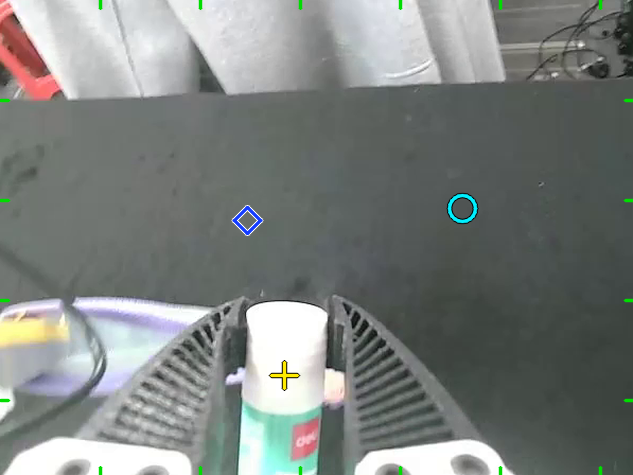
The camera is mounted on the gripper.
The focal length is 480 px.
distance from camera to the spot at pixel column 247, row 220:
0.441 m
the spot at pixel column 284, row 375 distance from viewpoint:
0.122 m
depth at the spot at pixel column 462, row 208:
0.386 m
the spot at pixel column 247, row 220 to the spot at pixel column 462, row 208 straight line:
0.189 m
